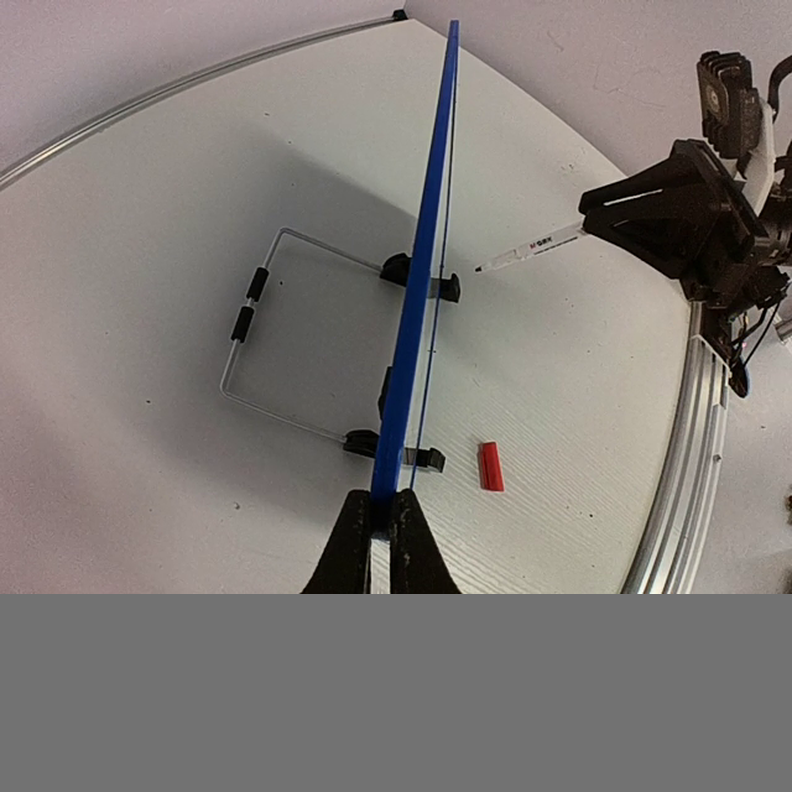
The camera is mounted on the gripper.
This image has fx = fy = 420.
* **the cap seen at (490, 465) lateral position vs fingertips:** 3 inches right
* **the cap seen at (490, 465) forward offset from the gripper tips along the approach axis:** 6 inches
